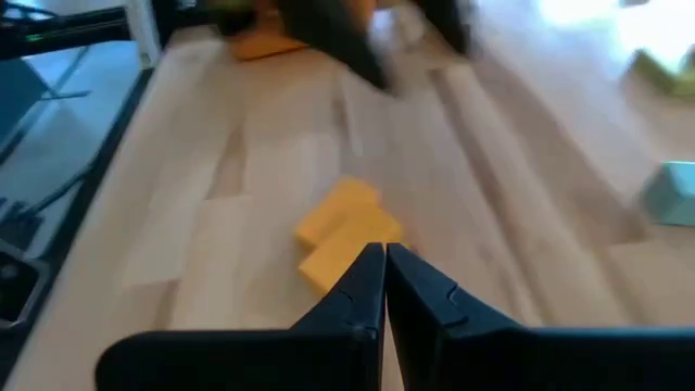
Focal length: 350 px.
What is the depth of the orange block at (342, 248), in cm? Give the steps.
Physical span: about 6.2 cm
Endpoints: (305, 276), (390, 215)
Span in pixels = sqrt((390 - 305)^2 + (276 - 215)^2) = 105 px
Distance = focal length * physical span / span in pixels = 350 * 6.2 / 105 = 20.7 cm
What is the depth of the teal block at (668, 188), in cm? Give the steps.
Physical span: about 3.8 cm
Endpoints: (668, 162), (668, 224)
Span in pixels = 224 - 162 = 62 px
Distance = focal length * physical span / span in pixels = 350 * 3.8 / 62 = 21.5 cm
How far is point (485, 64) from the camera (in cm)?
35.9
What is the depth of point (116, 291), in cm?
23.6
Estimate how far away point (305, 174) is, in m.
0.288
